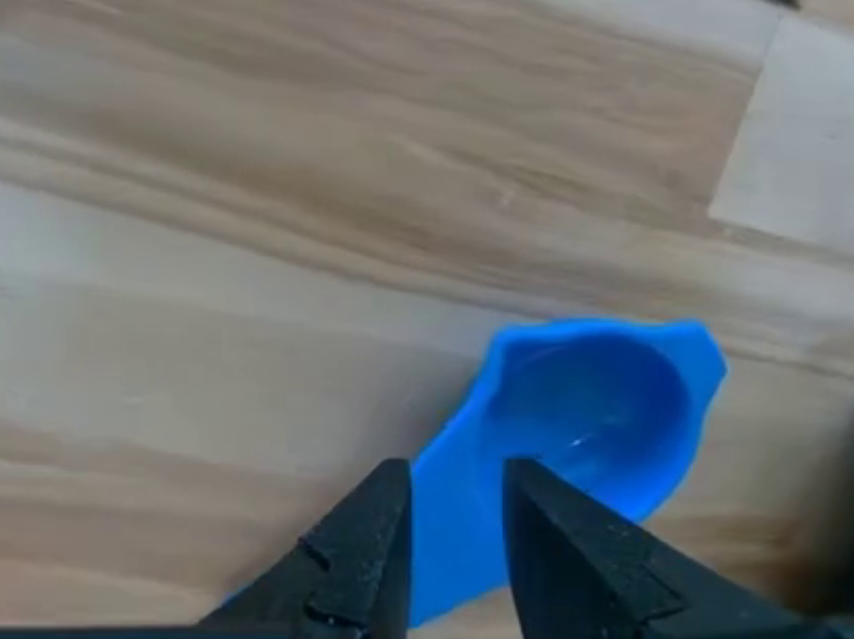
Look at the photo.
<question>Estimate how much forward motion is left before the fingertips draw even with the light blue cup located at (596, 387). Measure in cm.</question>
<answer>4.2 centimeters.</answer>
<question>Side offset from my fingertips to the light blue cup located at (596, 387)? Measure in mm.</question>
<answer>Right 33 millimeters.</answer>
